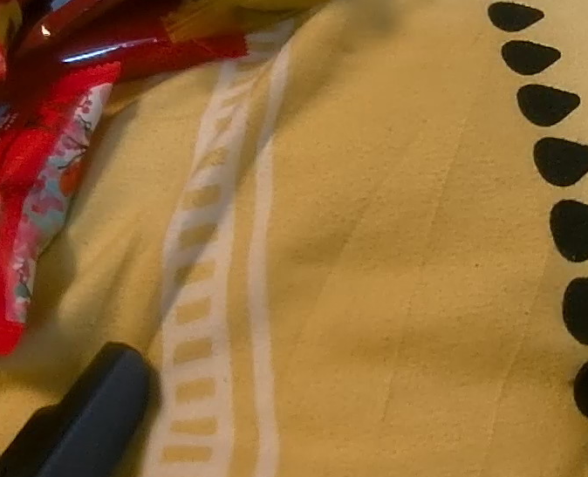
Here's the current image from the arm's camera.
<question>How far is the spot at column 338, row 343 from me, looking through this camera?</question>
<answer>10.0 cm</answer>
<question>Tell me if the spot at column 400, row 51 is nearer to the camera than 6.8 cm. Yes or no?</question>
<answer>No</answer>
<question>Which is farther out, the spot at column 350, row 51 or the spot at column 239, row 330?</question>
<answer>The spot at column 350, row 51</answer>
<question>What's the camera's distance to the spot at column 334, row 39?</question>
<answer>14.2 cm</answer>
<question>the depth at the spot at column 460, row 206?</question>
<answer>11.1 cm</answer>
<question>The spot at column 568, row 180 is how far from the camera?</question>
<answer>11.0 cm</answer>
